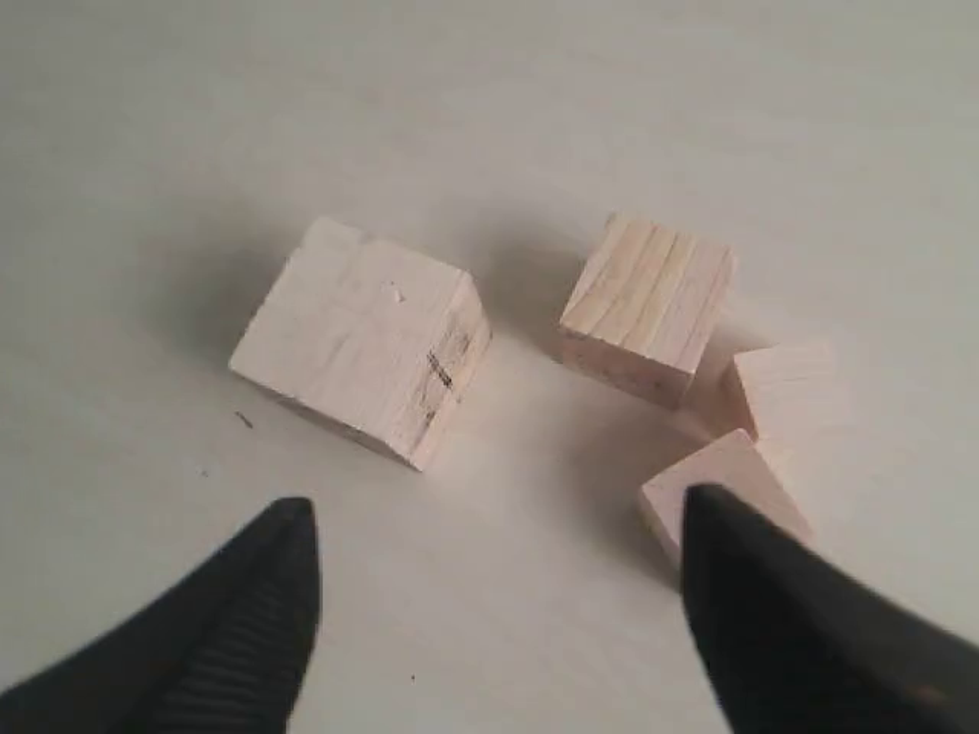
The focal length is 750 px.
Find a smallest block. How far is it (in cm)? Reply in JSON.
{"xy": [787, 396], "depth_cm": 32.2}
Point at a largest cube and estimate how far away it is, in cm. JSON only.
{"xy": [369, 332], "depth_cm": 31.8}
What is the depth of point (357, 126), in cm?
46.9
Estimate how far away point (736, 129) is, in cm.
42.9
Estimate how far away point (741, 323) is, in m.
0.382
